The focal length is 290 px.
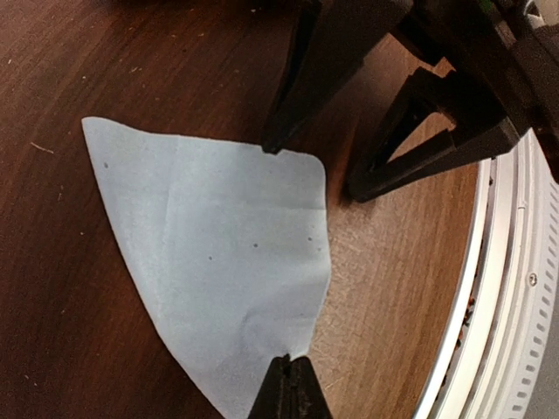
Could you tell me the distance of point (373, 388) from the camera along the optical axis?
12.8 cm

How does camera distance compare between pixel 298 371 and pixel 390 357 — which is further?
pixel 390 357

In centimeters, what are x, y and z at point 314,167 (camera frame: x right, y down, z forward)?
(1.3, -2.5, 14.4)

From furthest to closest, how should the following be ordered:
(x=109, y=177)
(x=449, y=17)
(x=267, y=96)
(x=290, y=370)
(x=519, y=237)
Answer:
(x=519, y=237), (x=267, y=96), (x=109, y=177), (x=290, y=370), (x=449, y=17)

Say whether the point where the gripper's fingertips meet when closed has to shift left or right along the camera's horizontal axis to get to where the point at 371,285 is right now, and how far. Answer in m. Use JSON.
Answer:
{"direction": "right", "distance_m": 0.041}

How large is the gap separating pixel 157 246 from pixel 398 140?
123 mm

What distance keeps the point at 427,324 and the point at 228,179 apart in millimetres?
130

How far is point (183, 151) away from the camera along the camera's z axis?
129 millimetres

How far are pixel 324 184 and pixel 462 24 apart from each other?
0.315 ft

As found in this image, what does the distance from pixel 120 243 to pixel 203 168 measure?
0.050 m

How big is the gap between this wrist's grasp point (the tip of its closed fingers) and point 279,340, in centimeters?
3.1

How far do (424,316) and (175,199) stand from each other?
5.51 inches

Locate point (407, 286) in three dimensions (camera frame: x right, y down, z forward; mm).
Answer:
(63, 36, 144)

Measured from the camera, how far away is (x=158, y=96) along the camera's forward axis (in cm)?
13.2

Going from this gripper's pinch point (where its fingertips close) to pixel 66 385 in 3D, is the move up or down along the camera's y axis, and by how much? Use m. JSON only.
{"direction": "down", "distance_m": 0.024}

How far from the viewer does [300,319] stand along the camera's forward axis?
0.127 meters

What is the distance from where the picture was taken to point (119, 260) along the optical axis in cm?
11.3

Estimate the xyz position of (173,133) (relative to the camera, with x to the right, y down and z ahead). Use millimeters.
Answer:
(-54, -40, 130)

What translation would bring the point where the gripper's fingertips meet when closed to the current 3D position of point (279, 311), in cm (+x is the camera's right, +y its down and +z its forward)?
(-0.4, -1.2, 3.3)

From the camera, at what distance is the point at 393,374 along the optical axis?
0.132 m

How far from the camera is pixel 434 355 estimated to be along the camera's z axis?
14.0 cm

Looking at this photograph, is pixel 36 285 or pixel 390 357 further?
pixel 390 357

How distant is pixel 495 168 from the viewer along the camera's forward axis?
183mm

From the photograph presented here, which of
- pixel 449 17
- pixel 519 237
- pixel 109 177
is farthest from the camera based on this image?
pixel 519 237

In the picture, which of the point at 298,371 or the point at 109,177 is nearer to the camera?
the point at 298,371

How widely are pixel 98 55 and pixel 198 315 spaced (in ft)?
0.501

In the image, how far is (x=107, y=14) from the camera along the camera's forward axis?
13.3 cm
